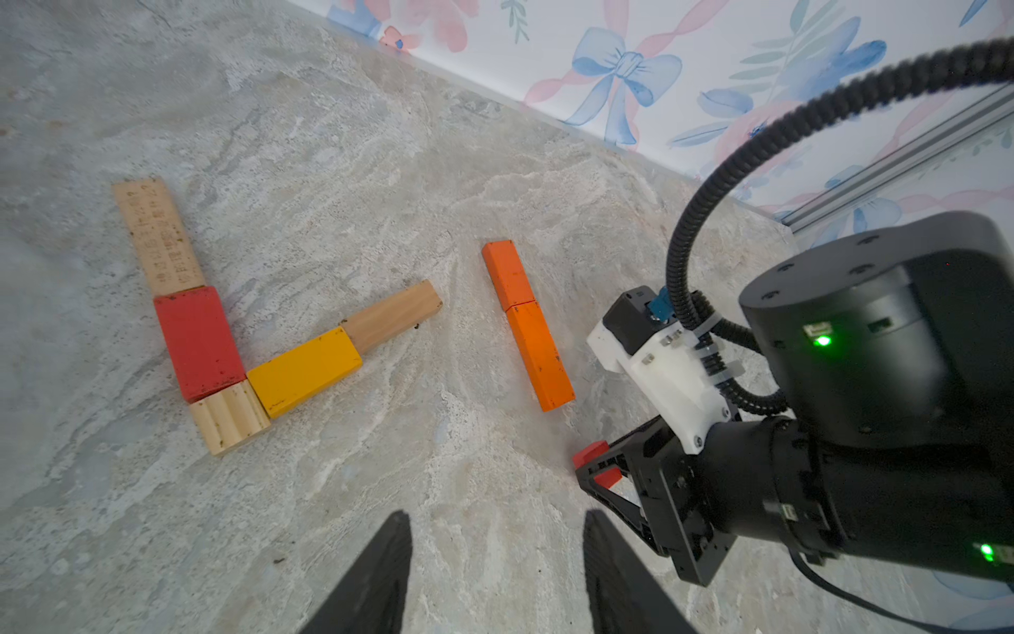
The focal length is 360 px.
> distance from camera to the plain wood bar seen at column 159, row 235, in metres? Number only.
0.215
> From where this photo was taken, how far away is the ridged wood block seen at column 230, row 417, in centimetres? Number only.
20.0
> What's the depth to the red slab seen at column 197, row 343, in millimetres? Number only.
205
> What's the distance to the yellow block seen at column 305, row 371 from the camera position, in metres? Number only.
0.224
